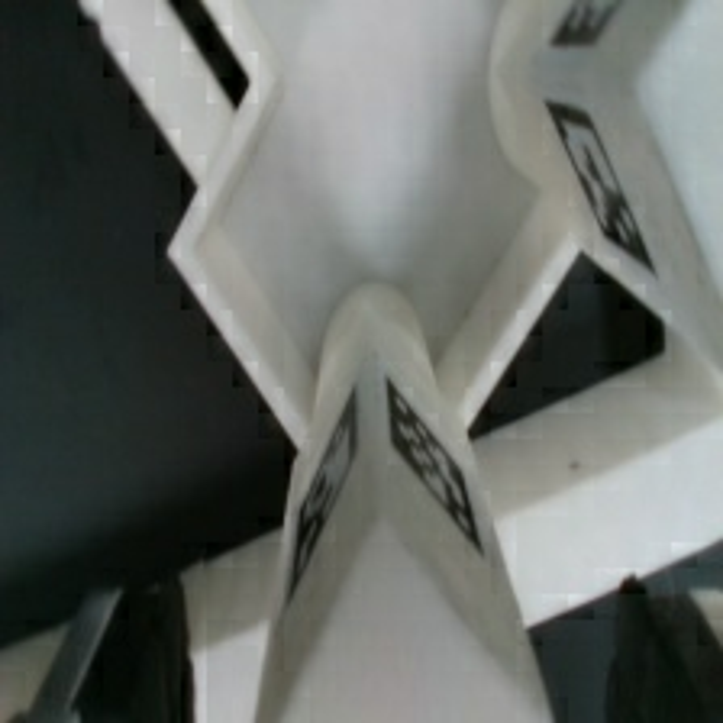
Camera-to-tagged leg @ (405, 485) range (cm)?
7.6 centimetres
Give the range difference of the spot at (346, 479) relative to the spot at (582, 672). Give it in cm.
-9.6 centimetres
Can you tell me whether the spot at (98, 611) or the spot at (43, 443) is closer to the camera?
The spot at (98, 611)
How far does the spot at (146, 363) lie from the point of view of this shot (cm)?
15.7 centimetres
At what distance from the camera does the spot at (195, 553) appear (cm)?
16.8 centimetres
